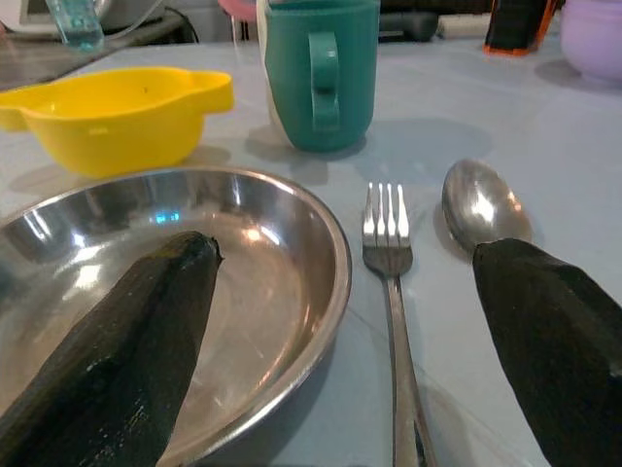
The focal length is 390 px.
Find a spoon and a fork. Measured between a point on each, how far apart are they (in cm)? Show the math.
Spoon: pixel (475, 207), depth ≈ 19.3 cm
Fork: pixel (390, 255), depth ≈ 18.0 cm
Gap across the image ≈ 5.0 cm
Depth gap = 19.3 - 18.0 = 1.3 cm
Total distance = √(gap across the image² + depth gap²) = √(5.0² + 1.3²) = 5.2 cm
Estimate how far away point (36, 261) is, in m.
0.173
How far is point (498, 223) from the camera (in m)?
0.184
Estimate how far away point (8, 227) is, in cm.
16.7
